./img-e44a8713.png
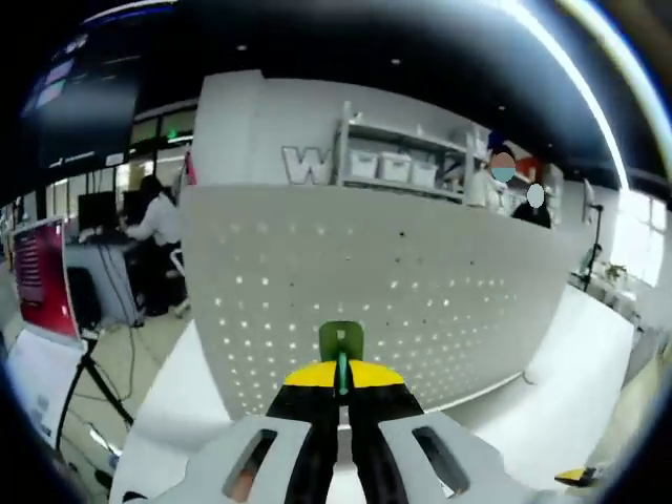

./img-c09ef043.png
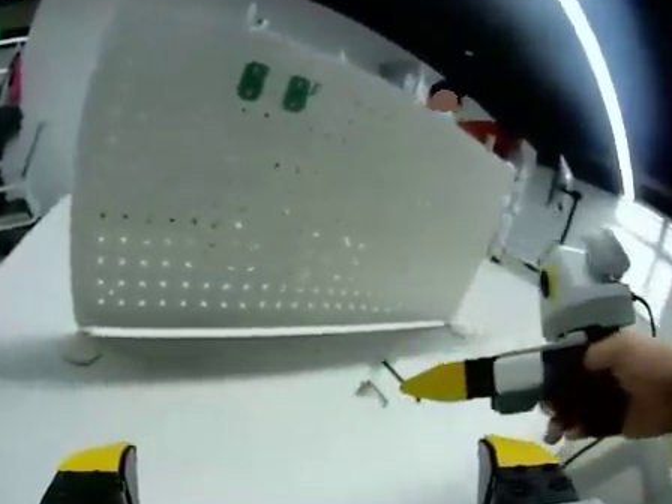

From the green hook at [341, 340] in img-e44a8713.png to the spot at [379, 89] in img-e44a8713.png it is 3.11 metres.
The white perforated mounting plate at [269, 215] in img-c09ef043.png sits 0.37 metres from the camera.
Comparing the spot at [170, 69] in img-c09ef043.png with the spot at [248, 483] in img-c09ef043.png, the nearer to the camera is the spot at [248, 483] in img-c09ef043.png.
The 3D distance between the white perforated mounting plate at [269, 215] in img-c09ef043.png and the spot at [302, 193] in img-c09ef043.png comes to 0.05 metres.
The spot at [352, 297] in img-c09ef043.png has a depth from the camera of 0.49 metres.
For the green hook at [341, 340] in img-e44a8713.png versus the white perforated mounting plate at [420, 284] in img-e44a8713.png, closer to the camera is the green hook.
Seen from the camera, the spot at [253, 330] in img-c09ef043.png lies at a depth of 0.43 metres.
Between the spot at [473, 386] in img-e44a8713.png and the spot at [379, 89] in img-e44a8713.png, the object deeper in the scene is the spot at [379, 89] in img-e44a8713.png.
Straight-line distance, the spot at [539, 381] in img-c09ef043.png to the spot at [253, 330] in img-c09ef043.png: 0.37 metres.
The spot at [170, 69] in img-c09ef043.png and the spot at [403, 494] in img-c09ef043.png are 0.48 metres apart.
